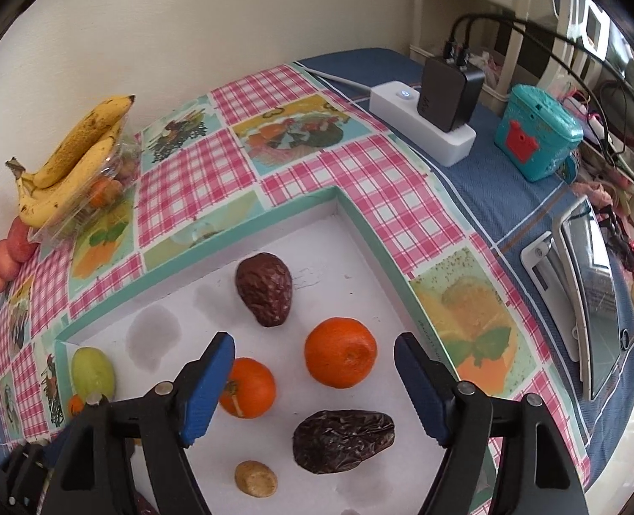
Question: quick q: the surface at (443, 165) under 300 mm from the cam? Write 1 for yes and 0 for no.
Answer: 1

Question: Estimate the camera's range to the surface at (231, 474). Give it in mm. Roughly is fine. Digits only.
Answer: 118

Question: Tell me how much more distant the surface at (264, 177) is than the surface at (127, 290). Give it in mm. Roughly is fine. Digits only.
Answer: 54

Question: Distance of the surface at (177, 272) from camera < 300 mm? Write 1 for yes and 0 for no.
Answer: 1

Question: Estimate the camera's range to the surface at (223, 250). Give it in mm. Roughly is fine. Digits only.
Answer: 170

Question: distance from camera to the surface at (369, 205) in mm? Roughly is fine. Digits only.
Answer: 192

